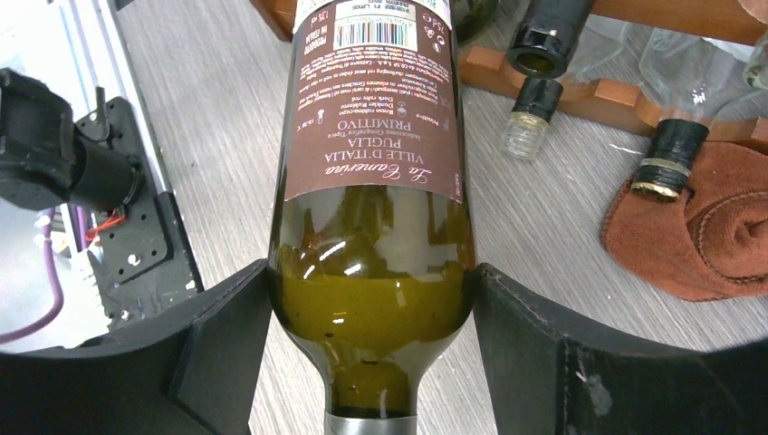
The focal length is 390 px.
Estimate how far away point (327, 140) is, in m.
0.121
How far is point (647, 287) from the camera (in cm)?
27.8
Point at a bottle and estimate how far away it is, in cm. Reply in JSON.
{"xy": [371, 242], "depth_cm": 11.0}
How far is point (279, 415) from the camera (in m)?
0.325
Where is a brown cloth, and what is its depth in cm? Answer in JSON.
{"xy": [689, 242], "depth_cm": 25.1}
